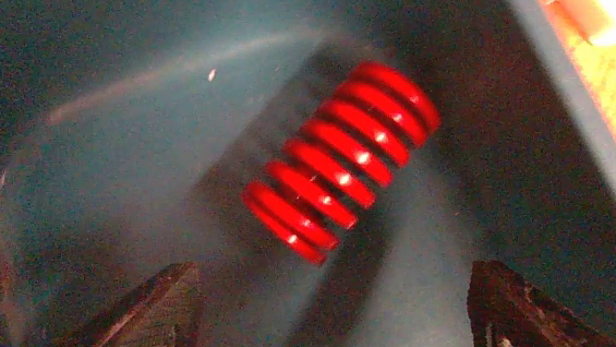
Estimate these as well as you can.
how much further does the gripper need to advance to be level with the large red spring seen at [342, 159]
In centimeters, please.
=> Roughly 2.6 centimeters ahead of the tips.
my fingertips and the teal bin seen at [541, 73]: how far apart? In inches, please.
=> Looks like 2.4 inches.
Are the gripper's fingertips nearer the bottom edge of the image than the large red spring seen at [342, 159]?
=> Yes.
